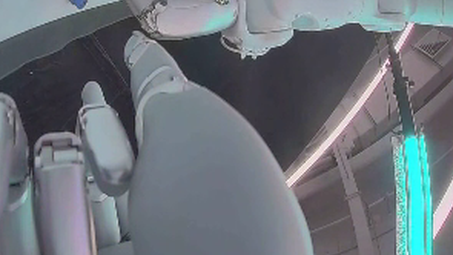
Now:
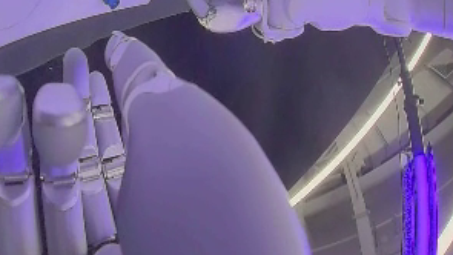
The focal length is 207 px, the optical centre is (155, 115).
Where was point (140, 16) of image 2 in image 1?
[113, 14]
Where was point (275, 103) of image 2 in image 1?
[262, 91]
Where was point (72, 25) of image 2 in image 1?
[39, 29]
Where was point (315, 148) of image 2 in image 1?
[304, 133]
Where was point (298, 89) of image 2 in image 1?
[285, 76]
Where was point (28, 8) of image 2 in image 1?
out of view
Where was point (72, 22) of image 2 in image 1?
[39, 26]
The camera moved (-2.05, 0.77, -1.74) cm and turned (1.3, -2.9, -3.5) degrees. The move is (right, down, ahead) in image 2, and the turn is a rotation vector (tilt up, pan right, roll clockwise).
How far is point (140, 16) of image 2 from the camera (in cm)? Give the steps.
Match in image 1: (113, 14)
Lens distortion: too large to triangulate
Depth by eye ~ 46.8 cm
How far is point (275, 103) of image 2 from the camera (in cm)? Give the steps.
Match in image 1: (262, 91)
Lens distortion: too large to triangulate
Depth by eye ~ 82.3 cm
